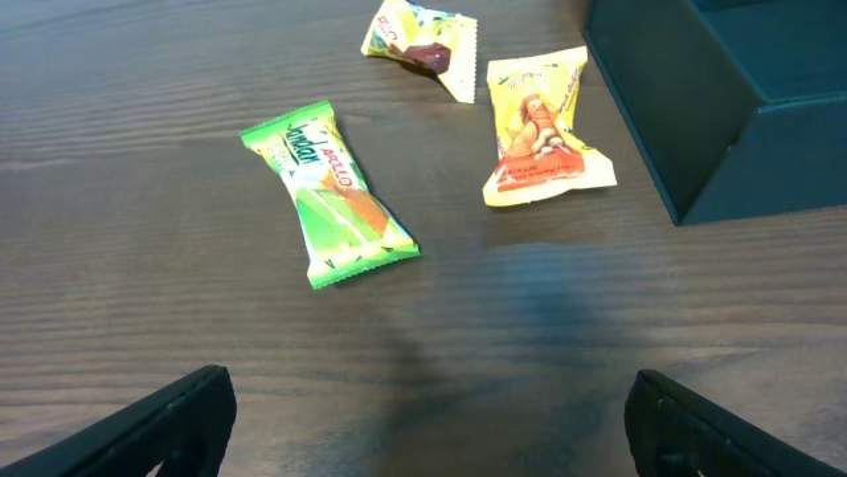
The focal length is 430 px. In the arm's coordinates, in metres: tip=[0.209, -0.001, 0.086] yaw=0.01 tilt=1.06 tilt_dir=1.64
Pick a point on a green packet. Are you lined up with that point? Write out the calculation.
Green packet: at (357, 239)
Spot straight below the gripper: (451, 457)
Offset right in the image ≈ -0.042 m
Offset up in the image ≈ 0.094 m
Image right, in the arm's axes = (cos(yaw), sin(yaw)) = (cos(0.01), sin(0.01)) = (1.000, 0.010)
Image up, in the arm's axes = (-sin(yaw), cos(yaw)) = (-0.010, 1.000)
Move = offset right × image right + offset up × image up = -0.042 × (1.000, 0.010) + 0.094 × (-0.010, 1.000) = (-0.043, 0.094) m
Goal = tip + move = (0.209, -0.001) + (-0.043, 0.094) = (0.166, 0.093) m
Length of the move = √((-0.043)² + 0.094²) = 0.103 m
Lined up (within 0.02 m)? 0.103 ≥ 0.02, so no
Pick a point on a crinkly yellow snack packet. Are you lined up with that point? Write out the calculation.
Crinkly yellow snack packet: at (425, 37)
Spot straight below the gripper: (451, 457)
Offset right in the image ≈ -0.007 m
Offset up in the image ≈ 0.250 m
Image right, in the arm's axes = (cos(yaw), sin(yaw)) = (cos(0.01), sin(0.01)) = (1.000, 0.010)
Image up, in the arm's axes = (-sin(yaw), cos(yaw)) = (-0.010, 1.000)
Move = offset right × image right + offset up × image up = -0.007 × (1.000, 0.010) + 0.250 × (-0.010, 1.000) = (-0.009, 0.250) m
Goal = tip + move = (0.209, -0.001) + (-0.009, 0.250) = (0.200, 0.249) m
Length of the move = √((-0.009)² + 0.250²) = 0.250 m
Lined up (within 0.02 m)? 0.250 ≥ 0.02, so no
